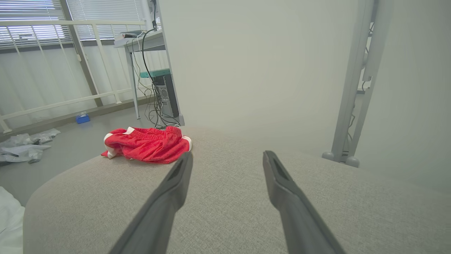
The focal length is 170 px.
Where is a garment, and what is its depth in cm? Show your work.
Location: (148, 144)
Endpoints: (104, 144), (192, 144)
Size in the image = 192 - 104 = 88 px
Physical size ≈ 20.0 cm
Depth = focal length · physical size / size in the image = 170 · 20.0 / 88 = 38.6 cm
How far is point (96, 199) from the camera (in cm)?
30.7
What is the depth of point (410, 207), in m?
0.235
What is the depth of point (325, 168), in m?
0.343
